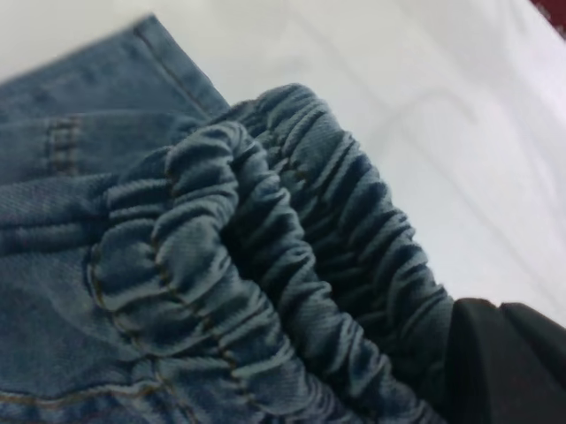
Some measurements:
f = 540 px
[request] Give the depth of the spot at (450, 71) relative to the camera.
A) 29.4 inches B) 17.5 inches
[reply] B
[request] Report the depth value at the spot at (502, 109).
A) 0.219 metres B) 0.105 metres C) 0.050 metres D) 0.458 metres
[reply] D
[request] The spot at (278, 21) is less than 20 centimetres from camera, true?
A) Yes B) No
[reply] B
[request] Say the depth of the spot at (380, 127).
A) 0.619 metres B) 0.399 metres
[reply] B
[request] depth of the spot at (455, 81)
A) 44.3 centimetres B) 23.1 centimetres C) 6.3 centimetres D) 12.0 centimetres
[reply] A
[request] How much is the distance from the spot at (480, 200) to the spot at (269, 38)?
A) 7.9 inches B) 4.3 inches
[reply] A
